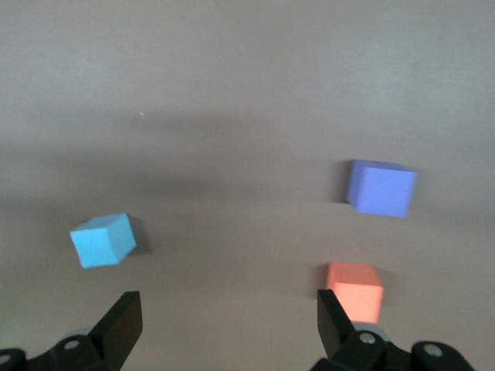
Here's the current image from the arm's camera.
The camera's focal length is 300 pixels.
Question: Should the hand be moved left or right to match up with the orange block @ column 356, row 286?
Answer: right

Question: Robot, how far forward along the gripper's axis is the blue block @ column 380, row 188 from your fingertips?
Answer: 20.8 cm

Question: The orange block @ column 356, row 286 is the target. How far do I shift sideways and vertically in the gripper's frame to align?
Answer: right 16.3 cm / down 10.8 cm

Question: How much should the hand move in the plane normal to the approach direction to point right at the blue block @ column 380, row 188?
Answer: right 17.5 cm / up 3.3 cm

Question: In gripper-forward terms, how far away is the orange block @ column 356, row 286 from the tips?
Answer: 23.9 cm

